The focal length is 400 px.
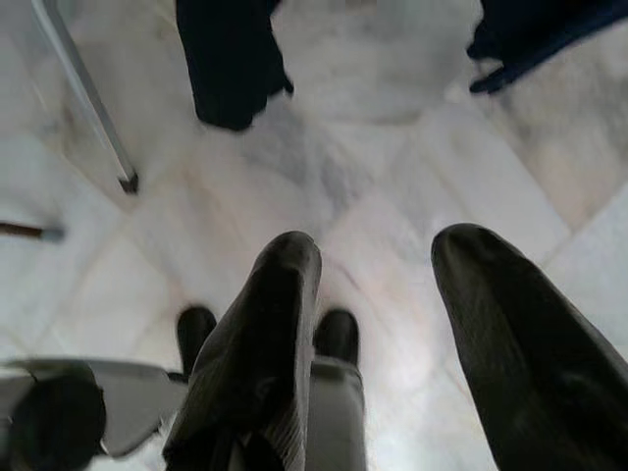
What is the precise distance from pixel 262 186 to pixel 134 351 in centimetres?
35.3

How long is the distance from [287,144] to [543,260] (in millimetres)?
454

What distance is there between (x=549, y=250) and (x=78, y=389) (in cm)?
65.7

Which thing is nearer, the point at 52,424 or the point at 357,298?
the point at 52,424

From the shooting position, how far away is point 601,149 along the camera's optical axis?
0.634m

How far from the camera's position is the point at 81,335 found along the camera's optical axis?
26.64 inches

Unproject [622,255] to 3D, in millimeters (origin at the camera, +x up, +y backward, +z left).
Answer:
(-36, -625, -487)

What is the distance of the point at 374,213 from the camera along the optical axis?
649mm

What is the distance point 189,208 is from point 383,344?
393 millimetres

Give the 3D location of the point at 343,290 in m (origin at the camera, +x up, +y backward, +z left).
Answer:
(-0.095, -0.646, -0.047)

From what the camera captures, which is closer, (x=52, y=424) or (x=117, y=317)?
(x=52, y=424)

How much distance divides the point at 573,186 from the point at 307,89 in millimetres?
461

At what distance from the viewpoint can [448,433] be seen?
623 millimetres

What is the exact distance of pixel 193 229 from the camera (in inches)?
26.39

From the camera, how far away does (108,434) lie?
0.358 meters

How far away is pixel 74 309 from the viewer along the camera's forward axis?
0.680 meters

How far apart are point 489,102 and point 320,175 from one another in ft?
0.988

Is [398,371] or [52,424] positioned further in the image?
[398,371]

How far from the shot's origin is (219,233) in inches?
26.26

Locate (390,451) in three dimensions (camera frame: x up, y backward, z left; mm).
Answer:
(-349, -628, -119)

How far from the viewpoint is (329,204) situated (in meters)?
0.656
